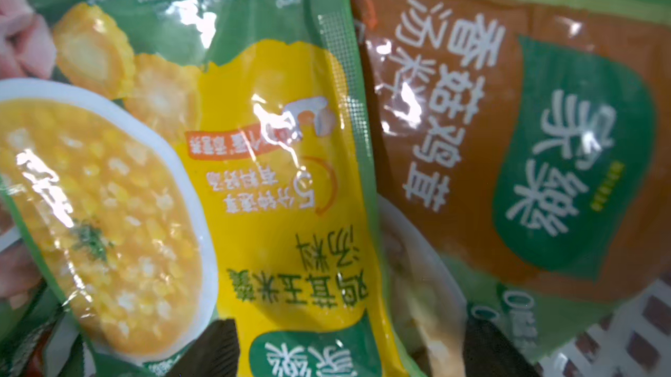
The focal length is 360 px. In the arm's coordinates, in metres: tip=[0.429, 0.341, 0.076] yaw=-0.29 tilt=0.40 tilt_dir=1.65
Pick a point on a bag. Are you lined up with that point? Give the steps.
Bag: pixel (182, 160)
Where the gripper would land: (352, 330)
Gap right in the image ≈ -0.046 m
Gap up in the image ≈ 0.044 m
Image right, in the arm's axes = (cos(yaw), sin(yaw)) = (cos(-0.29), sin(-0.29)) = (0.958, -0.286)
Image up, in the arm's axes = (-sin(yaw), cos(yaw)) = (0.286, 0.958)
Move = gap right × image right + gap up × image up = -0.046 × (0.958, -0.286) + 0.044 × (0.286, 0.958) = (-0.031, 0.055) m
New position = tip + move = (0.429, 0.341) + (-0.031, 0.055) = (0.398, 0.396) m
Length of the move = √((-0.031)² + 0.055²) = 0.063 m
Lined up (within 0.02 m)? 0.063 ≥ 0.02, so no
